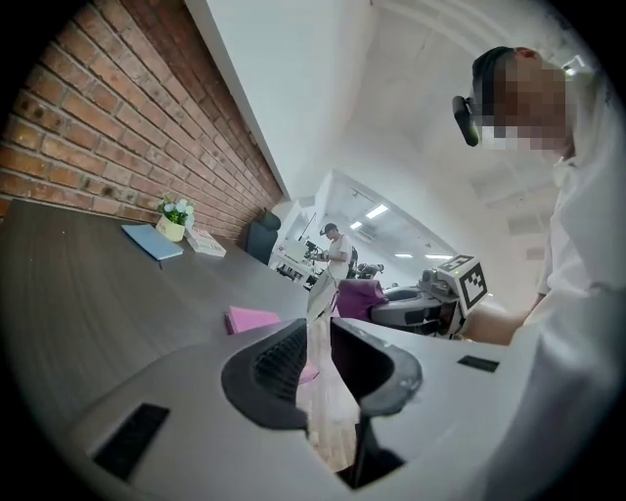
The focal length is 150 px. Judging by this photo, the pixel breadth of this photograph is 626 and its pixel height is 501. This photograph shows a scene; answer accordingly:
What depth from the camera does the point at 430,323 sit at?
17.3 centimetres

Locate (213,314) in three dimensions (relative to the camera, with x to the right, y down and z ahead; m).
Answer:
(-0.268, 0.177, 0.325)

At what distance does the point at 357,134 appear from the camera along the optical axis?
6.317 ft

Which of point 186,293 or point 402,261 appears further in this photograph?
point 402,261

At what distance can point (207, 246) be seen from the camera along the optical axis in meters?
0.62

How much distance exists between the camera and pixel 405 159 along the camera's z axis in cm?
189.8

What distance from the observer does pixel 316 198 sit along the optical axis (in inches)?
75.41

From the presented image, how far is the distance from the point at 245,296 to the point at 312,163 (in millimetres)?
1644

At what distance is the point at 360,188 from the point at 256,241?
1.58 metres

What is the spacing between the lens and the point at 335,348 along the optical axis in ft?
0.30

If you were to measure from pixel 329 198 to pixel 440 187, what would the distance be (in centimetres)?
346.0

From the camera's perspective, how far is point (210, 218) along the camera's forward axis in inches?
33.45

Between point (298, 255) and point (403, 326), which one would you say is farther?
point (298, 255)

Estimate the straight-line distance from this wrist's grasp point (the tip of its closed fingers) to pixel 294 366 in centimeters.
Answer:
4.4

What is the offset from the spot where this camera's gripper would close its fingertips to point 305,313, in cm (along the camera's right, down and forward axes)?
(-5.4, 26.5, 56.5)

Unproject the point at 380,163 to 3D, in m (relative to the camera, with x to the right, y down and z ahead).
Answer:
(0.967, -1.235, 1.897)

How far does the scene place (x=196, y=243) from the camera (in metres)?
0.57

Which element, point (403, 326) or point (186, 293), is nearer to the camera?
point (403, 326)

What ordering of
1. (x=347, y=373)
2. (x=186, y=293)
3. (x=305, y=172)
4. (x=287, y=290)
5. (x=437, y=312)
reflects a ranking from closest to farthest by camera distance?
(x=347, y=373)
(x=437, y=312)
(x=186, y=293)
(x=287, y=290)
(x=305, y=172)

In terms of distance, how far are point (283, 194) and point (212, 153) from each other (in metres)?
1.20

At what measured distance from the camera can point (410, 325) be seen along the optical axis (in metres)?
0.17

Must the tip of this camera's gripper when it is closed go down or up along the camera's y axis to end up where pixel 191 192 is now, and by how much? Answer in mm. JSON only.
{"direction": "up", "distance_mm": 340}

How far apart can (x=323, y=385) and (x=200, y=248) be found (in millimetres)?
1553

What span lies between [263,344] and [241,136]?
1.02 metres

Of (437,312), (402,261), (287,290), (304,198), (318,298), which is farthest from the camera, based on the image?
(402,261)

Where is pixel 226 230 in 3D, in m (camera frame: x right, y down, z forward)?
(-0.720, -0.140, 1.088)

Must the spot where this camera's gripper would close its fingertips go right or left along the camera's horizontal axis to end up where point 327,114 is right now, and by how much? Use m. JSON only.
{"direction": "right", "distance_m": 0.107}
